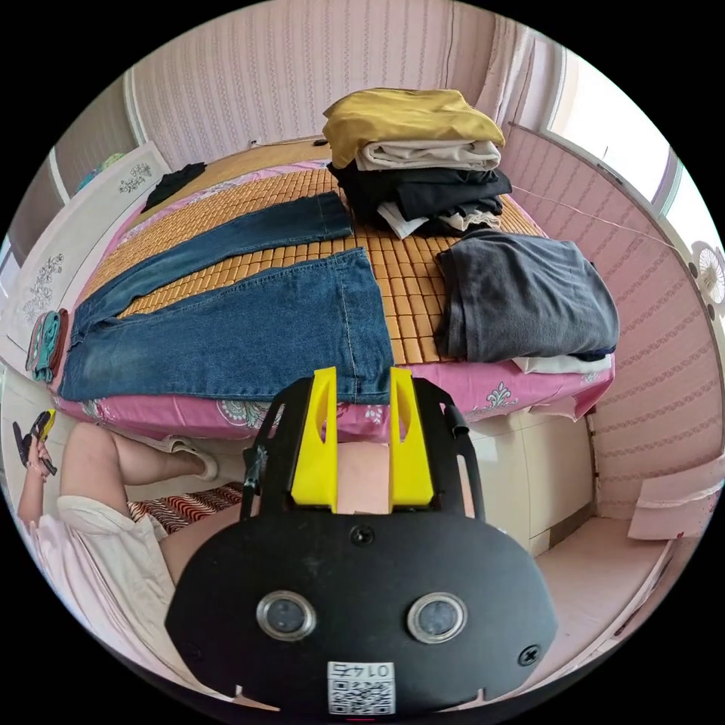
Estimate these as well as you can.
The camera is separated from pixel <488, 464> by 69.9 centimetres.
The camera is separated from pixel <424, 188> by 28.7 centimetres.
The camera is separated from pixel <300, 185> by 50.7 centimetres.
The camera is separated from pixel <484, 213> by 37.2 centimetres.
The camera is separated from pixel <436, 233> by 37.1 centimetres.
The camera is separated from pixel <318, 347> by 27.5 centimetres.
Going straight from pixel <505, 299> to pixel <488, 464> covers 72.0 centimetres.
